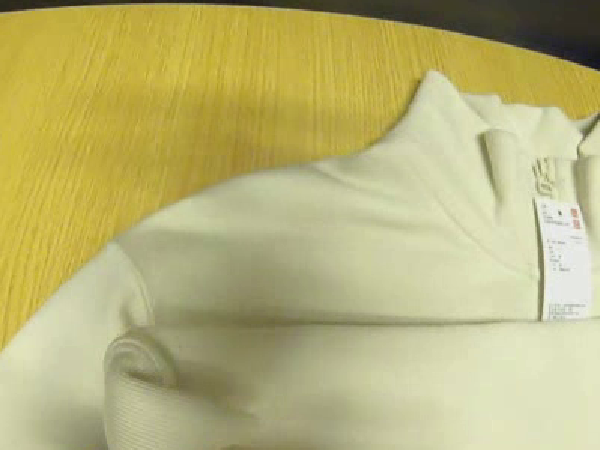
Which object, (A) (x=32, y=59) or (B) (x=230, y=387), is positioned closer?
(B) (x=230, y=387)

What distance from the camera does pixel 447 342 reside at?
0.712ft

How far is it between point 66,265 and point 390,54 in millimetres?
246

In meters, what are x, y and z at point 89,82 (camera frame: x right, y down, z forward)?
(-0.125, -0.105, 0.268)

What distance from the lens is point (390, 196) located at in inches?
9.46

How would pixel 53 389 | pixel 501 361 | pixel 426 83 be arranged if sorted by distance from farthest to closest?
pixel 426 83 > pixel 501 361 > pixel 53 389

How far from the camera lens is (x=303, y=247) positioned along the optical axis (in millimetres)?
227

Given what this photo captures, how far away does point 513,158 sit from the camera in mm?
254

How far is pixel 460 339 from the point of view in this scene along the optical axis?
21.9 cm

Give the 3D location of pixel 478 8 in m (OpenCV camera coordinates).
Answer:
(0.160, -0.191, 0.333)

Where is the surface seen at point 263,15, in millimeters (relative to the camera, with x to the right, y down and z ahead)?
(-14, -162, 304)

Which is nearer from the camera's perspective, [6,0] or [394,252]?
[394,252]

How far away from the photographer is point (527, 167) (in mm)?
256

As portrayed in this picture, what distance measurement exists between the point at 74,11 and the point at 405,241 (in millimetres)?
290

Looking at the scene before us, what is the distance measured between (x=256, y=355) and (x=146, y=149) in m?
0.14

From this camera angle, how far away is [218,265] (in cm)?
21.9

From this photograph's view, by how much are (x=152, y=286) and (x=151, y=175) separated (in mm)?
72

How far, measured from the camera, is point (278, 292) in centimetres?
21.8

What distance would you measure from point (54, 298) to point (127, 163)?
9.3cm

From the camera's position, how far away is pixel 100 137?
25.2 centimetres

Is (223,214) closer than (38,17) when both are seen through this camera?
Yes

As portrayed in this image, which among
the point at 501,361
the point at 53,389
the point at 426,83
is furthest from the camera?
the point at 426,83

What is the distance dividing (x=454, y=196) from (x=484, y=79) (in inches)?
4.70
